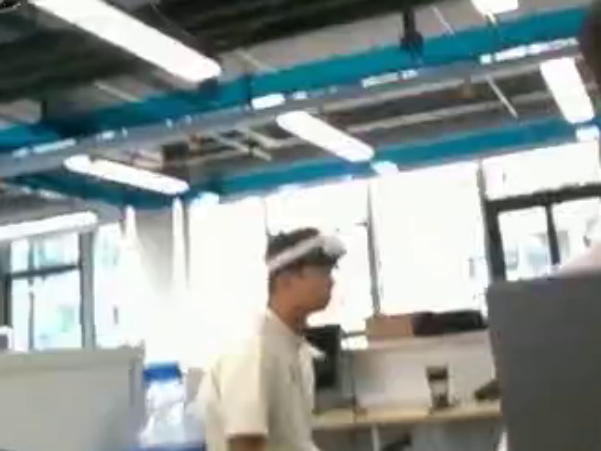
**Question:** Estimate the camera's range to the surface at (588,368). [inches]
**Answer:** 13.2 in or so.

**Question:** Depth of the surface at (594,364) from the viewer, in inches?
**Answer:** Maybe 13.2 in.

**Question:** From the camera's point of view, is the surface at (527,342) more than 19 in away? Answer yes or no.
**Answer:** No.

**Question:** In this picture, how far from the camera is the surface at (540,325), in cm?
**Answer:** The surface at (540,325) sits about 34.3 cm away.

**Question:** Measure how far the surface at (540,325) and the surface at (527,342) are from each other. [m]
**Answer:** Straight line: 0.009 m.

